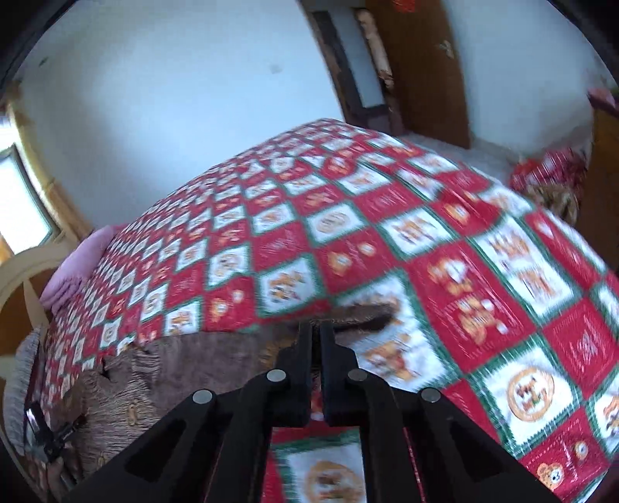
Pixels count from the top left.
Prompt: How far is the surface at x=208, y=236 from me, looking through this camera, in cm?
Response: About 49.6 centimeters

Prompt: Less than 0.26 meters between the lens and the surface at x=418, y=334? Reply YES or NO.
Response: YES

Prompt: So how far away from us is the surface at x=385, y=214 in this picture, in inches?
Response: About 13.6 inches

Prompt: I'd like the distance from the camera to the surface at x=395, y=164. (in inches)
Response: About 17.1 inches

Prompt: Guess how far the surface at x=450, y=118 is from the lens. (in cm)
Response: About 151.1 centimeters

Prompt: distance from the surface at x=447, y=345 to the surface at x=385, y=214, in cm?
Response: About 22.0 centimeters

